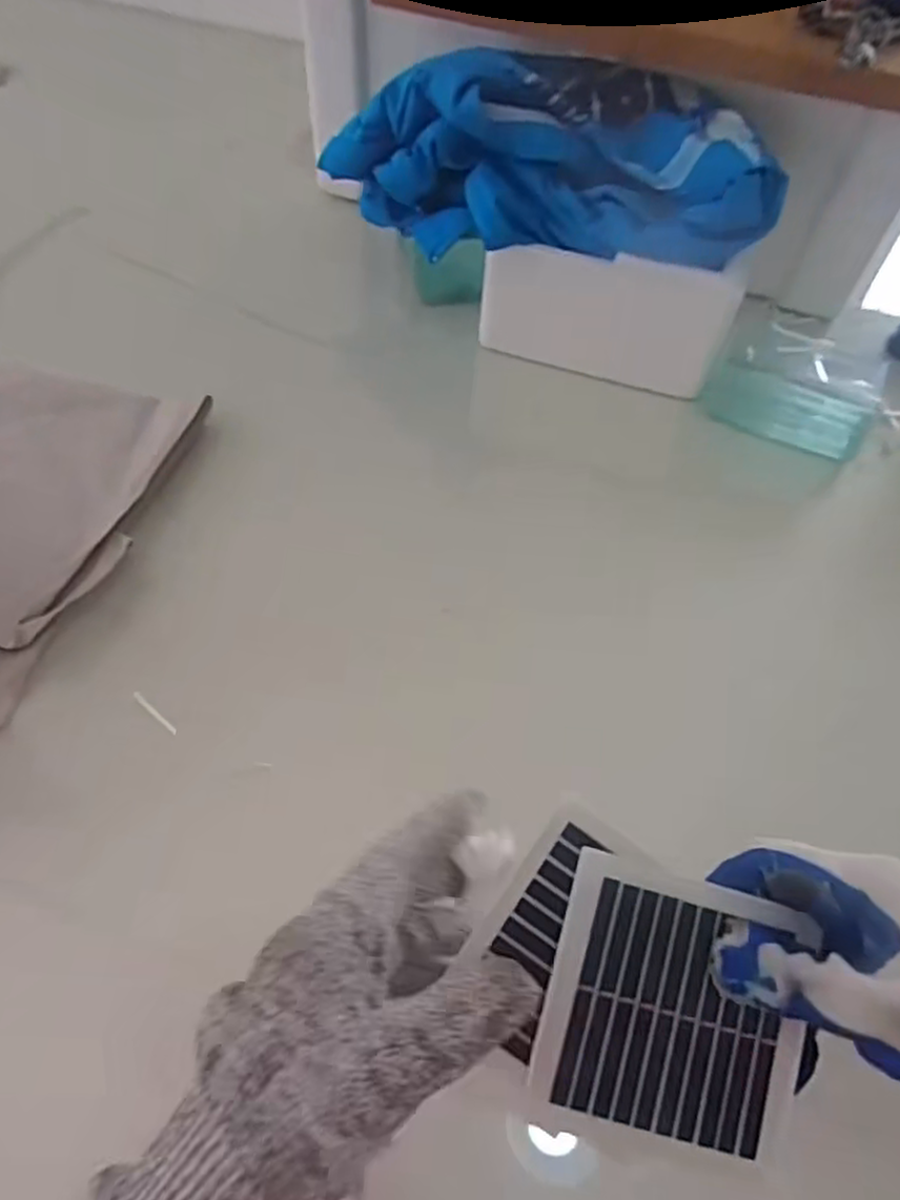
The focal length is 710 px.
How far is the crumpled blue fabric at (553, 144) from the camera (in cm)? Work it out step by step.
Endpoints: (318, 156), (785, 171)
Physical span ≈ 36.6 cm
Span in the image = √((785 − 318)² + (171 − 156)²) = 467 px
Depth = focal length × physical span ÷ span in the image = 710 × 36.6 ÷ 467 = 55.6 cm
